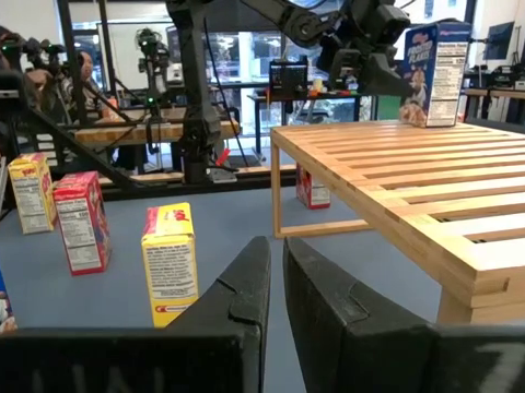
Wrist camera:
side offset the red box located at [77, 190]: left 22.0 cm
the blue box located at [436, 45] left-right offset: right 21.4 cm
the blue box located at [436, 45] up/down offset (gripper frame): up 7.8 cm
the blue box located at [436, 45] distance from lens: 41.9 cm
